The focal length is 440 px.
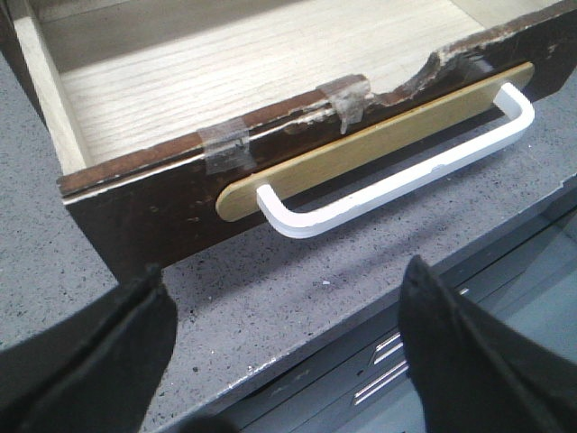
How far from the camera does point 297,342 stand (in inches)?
12.58

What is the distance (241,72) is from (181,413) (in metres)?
0.232

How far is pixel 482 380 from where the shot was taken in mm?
77

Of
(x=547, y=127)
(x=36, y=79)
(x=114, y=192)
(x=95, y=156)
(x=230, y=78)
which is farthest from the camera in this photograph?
(x=547, y=127)

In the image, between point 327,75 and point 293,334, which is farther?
point 293,334

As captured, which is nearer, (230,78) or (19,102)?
(230,78)

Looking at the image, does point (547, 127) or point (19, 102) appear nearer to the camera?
point (547, 127)

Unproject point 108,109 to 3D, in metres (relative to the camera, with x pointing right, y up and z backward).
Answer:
(-0.117, 0.056, -0.288)

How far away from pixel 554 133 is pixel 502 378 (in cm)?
43.1

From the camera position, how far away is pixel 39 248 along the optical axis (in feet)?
1.202

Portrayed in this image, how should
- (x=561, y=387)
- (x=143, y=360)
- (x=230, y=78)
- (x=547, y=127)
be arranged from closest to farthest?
(x=561, y=387) → (x=143, y=360) → (x=230, y=78) → (x=547, y=127)

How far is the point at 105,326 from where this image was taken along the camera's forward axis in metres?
0.081

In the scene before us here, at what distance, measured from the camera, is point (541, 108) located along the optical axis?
17.71 inches

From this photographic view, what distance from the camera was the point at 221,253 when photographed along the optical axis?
362 millimetres

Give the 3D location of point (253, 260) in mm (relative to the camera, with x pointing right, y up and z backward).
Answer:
(-29, -52, -358)

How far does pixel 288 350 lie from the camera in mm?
317

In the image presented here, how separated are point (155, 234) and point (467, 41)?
0.574 feet

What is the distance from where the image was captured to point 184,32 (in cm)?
33.3

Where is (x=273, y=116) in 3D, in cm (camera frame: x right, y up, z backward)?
(-0.7, 3.3, -18.6)

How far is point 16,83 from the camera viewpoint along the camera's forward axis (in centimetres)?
49.6

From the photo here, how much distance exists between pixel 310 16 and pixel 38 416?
333mm

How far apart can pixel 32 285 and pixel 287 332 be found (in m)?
0.202

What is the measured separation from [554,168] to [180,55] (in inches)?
13.33
